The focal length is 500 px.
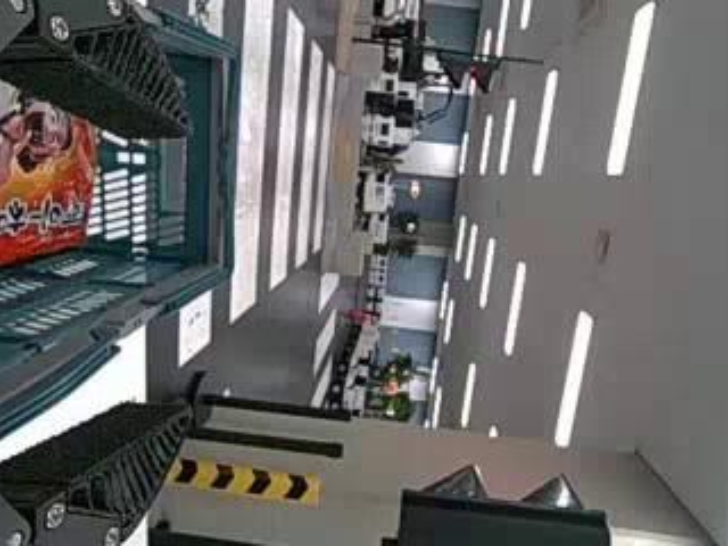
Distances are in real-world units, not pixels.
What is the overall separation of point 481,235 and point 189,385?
7.893 meters

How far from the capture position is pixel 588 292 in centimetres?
419.2

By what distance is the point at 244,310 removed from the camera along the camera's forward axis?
11.744ft

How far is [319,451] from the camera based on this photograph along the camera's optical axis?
7.865 feet

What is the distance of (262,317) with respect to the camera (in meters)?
4.064

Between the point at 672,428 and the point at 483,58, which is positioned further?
the point at 483,58

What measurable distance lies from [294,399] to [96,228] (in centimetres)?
568.4

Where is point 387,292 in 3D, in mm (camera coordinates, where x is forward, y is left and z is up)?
(12915, -630, -504)

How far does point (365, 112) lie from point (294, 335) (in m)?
5.089

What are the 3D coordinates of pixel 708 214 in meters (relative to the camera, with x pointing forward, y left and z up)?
(2.649, -1.887, 0.318)

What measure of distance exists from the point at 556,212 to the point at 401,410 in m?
6.512

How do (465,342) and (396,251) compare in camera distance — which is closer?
(465,342)

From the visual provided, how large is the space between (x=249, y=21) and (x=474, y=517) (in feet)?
9.447

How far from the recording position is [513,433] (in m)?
5.852

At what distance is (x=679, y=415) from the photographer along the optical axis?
8.841 feet

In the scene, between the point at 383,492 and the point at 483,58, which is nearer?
the point at 383,492

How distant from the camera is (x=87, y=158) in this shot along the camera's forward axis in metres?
0.413

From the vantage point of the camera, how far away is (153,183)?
0.448 m

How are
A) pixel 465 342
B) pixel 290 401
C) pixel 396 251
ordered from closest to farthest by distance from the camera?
pixel 290 401 < pixel 465 342 < pixel 396 251

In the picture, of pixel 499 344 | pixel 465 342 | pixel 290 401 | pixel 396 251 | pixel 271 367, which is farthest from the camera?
pixel 396 251

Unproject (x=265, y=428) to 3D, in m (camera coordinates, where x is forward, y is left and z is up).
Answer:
(3.079, 0.614, -0.971)

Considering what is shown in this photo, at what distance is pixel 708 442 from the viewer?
95.66 inches

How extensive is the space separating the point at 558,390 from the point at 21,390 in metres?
4.907
